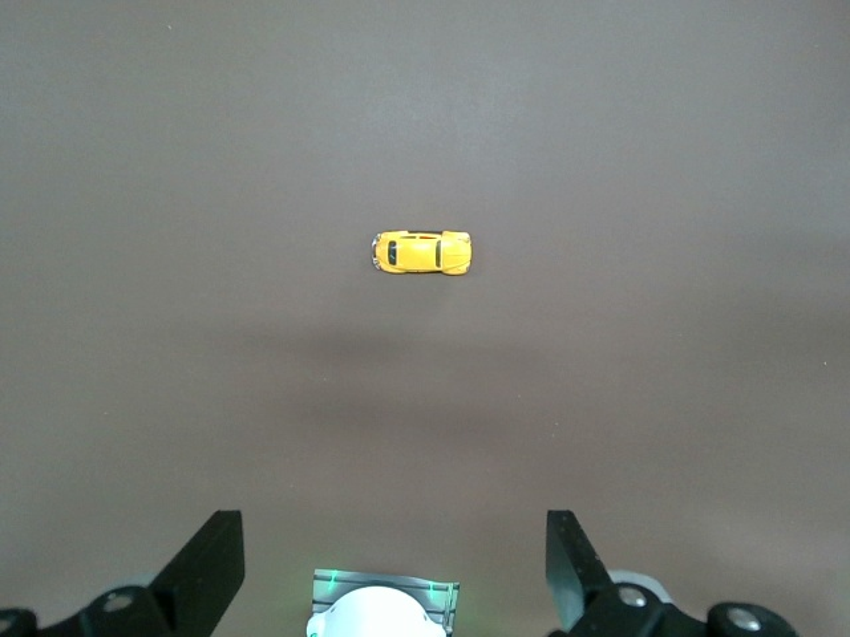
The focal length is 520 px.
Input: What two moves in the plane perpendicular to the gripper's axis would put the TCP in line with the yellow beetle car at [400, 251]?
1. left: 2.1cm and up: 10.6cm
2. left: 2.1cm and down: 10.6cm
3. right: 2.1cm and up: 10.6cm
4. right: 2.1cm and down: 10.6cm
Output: 1. left: 2.1cm and up: 10.6cm
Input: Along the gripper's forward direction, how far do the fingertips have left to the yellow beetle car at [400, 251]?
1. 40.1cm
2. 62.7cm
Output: 1. 40.1cm
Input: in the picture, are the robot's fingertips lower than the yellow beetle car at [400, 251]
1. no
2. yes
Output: 2. yes
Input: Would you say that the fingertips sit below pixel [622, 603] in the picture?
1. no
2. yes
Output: 1. no
